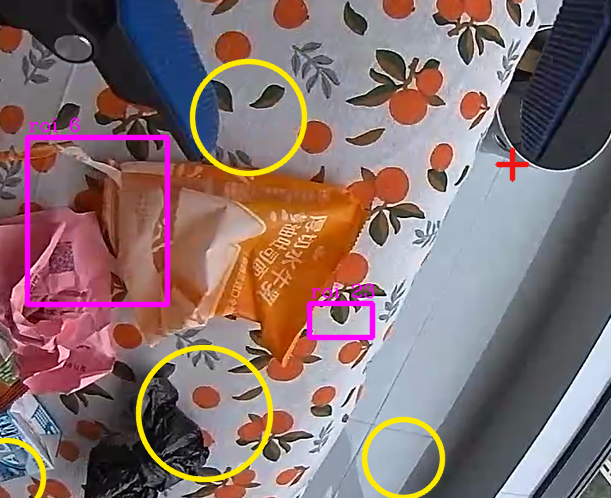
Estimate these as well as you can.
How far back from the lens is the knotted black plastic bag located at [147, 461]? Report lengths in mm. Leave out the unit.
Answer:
333
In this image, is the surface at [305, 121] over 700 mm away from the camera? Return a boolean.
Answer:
false
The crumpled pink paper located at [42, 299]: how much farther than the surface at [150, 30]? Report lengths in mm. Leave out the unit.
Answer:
206
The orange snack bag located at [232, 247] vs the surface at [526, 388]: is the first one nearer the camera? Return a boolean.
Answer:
true
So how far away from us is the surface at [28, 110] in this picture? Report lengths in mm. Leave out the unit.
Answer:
288
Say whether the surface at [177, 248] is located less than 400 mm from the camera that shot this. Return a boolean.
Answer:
true
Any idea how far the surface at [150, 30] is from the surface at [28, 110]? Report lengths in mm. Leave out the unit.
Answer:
244
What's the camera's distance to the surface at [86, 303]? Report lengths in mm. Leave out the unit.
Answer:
318
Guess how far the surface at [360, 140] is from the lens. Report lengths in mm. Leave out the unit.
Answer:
321
